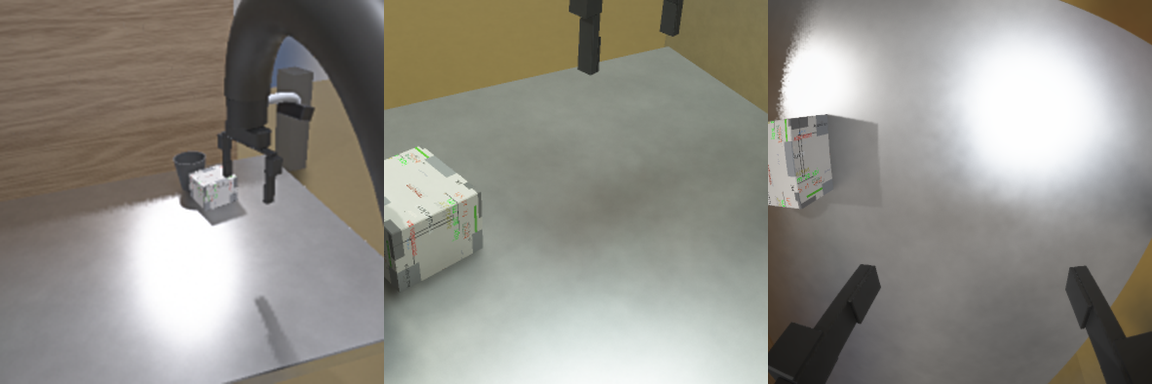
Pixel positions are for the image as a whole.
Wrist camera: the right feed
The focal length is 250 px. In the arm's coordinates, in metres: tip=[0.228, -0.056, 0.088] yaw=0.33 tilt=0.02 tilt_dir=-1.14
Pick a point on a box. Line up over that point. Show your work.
Box: pixel (789, 161)
Spot straight below the gripper: (978, 194)
Error right in the image ≈ -0.172 m
Error up in the image ≈ 0.057 m
Image right, in the arm's axes = (cos(yaw), sin(yaw)) = (cos(0.33), sin(0.33)) = (0.946, 0.324)
Image up, in the arm's axes = (-sin(yaw), cos(yaw)) = (-0.324, 0.946)
Move = error right × image right + error up × image up = -0.172 × (0.946, 0.324) + 0.057 × (-0.324, 0.946) = (-0.181, -0.002) m
Target = tip + move = (0.228, -0.056) + (-0.181, -0.002) = (0.047, -0.058) m
Distance to move = √((-0.181)² + (-0.002)²) = 0.181 m
Already lined up (within 0.02 m)? 0.181 ≥ 0.02, so no
